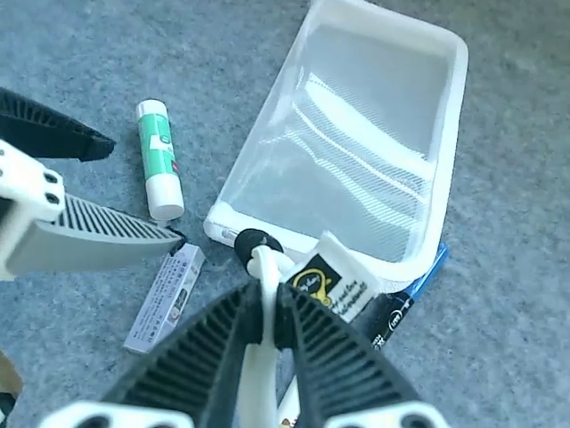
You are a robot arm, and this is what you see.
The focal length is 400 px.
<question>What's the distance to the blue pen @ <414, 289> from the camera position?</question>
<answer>about 225 mm</answer>
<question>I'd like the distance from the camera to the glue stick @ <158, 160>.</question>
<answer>about 245 mm</answer>
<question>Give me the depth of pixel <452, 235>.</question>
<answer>about 247 mm</answer>
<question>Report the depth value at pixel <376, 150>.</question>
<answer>about 274 mm</answer>
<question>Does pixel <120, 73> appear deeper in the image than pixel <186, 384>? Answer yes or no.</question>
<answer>yes</answer>
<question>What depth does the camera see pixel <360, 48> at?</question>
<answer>about 318 mm</answer>
